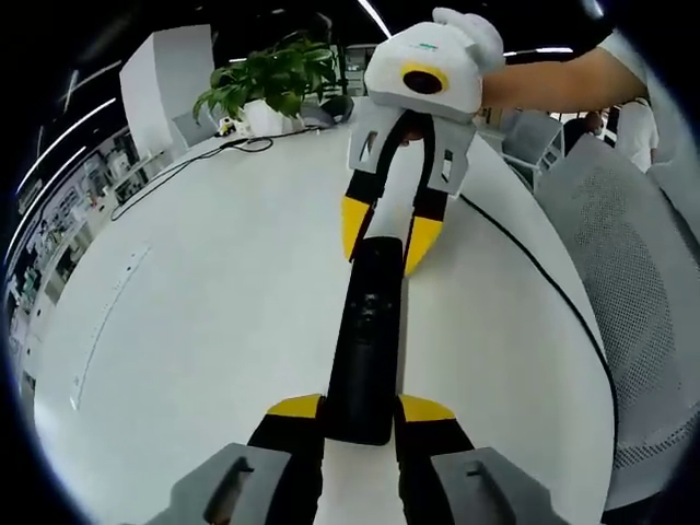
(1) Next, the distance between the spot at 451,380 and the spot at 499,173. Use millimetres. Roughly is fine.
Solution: Approx. 369 mm
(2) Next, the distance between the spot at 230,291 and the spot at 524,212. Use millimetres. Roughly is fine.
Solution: Approx. 357 mm
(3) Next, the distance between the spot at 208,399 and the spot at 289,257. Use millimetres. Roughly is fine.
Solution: Approx. 142 mm
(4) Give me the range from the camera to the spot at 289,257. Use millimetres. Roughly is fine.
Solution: Approx. 205 mm
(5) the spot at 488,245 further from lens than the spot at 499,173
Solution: No
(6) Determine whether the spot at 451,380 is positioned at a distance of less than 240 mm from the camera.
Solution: Yes
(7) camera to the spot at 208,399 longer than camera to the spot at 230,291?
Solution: No
